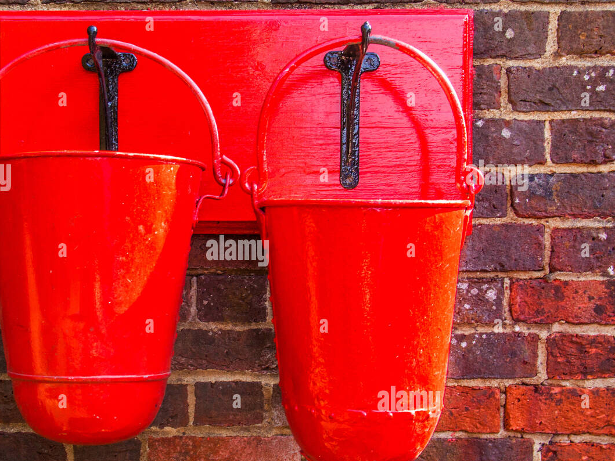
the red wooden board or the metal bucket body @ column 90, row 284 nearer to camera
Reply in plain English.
In the comparison between the red wooden board and the metal bucket body @ column 90, row 284, the closer to the camera is the metal bucket body.
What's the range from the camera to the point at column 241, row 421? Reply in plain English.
Measured from the camera, the point at column 241, row 421 is 1.51 m away.
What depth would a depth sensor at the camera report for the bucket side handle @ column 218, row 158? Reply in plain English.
The depth of the bucket side handle @ column 218, row 158 is 1.34 m.
